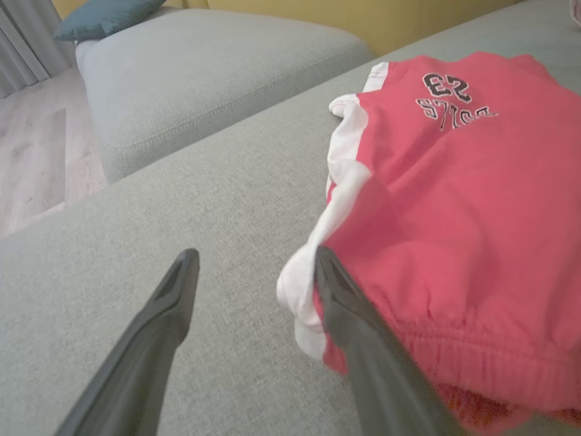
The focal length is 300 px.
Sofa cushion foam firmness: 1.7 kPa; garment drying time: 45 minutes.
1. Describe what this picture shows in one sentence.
A red and white garment lies on a grey sofa in front of an open two-fingered gripper, with a blue pillow and a pale wooden floor in the background.
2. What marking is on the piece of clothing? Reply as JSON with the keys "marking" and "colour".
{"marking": "printed or stitched characters", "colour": "dark with a pale outline"}
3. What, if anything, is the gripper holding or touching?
Holding nothing; one finger appears to touch the garment's white edge.
4. How distant is the garment @ (472, 200) from the teal pillow @ (105, 18) (cm)?
Approx. 158.1 cm.
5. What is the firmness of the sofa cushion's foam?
The sofa cushion's foam has a firmness of 1.7 kPa.
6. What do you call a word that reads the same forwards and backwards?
A palindrome
